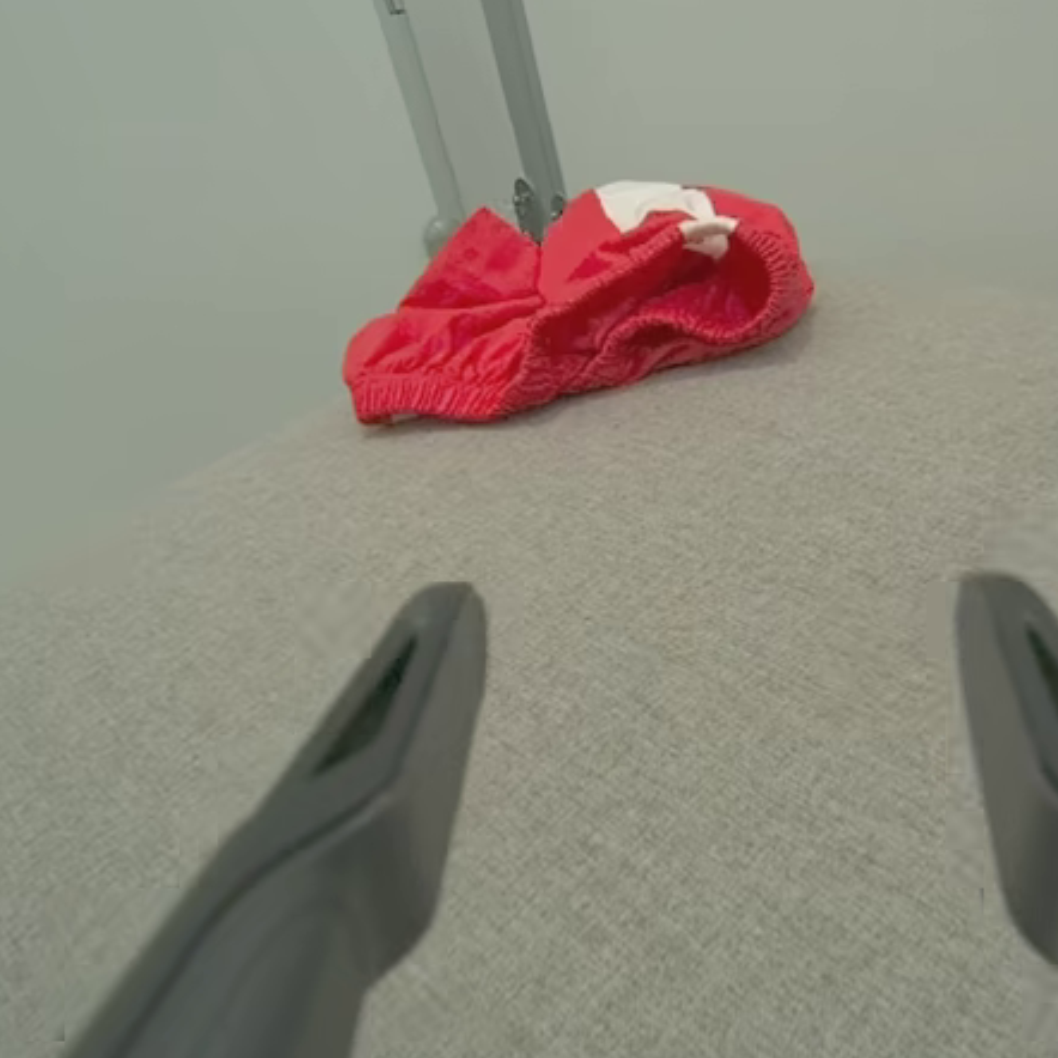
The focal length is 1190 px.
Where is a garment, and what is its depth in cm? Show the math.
Pixel: (640, 293)
Edge pixels: (348, 352), (792, 233)
Apparent size = sqrt((792 - 348)^2 + (352 - 233)^2) = 460 px
Physical size: about 18.8 cm
Distance from the camera = focal length * physical size / apparent size = 1190 * 18.8 / 460 = 48.6 cm
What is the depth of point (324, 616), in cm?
35.9
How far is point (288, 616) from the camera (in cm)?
36.4
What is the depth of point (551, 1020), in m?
0.227
